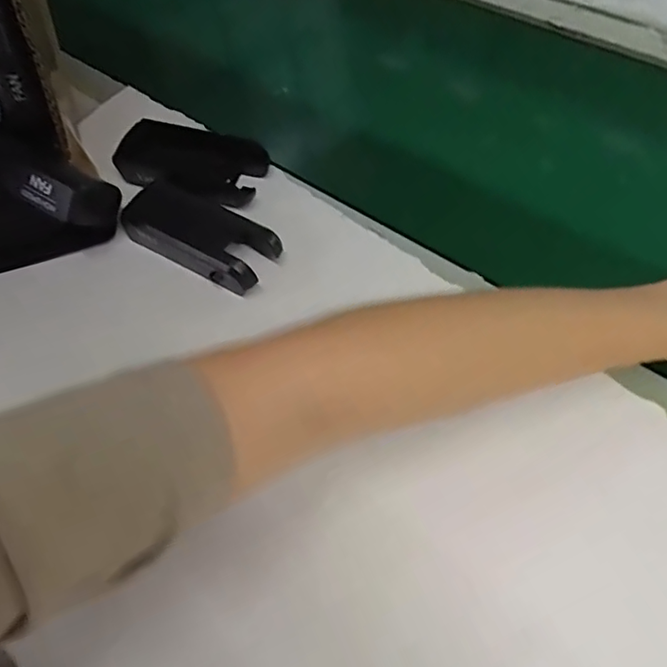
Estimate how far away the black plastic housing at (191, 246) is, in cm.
38.0
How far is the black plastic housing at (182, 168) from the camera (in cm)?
42.3
